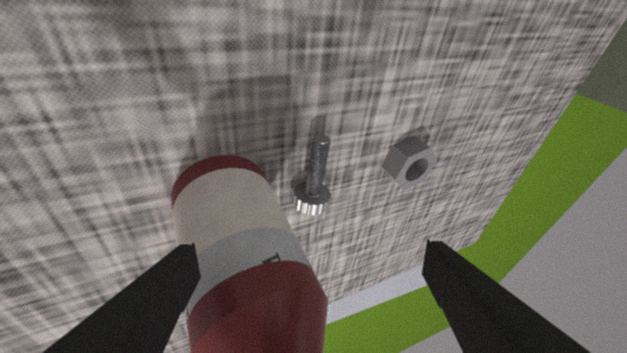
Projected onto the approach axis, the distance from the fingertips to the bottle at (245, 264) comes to 0.6 cm.
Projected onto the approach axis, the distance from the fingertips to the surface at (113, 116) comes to 5.1 cm.
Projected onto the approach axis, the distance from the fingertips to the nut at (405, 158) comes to 12.9 cm.
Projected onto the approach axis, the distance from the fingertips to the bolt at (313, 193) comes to 9.7 cm.
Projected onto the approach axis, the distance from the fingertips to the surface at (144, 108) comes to 5.7 cm.
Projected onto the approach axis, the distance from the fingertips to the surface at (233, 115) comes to 7.7 cm.
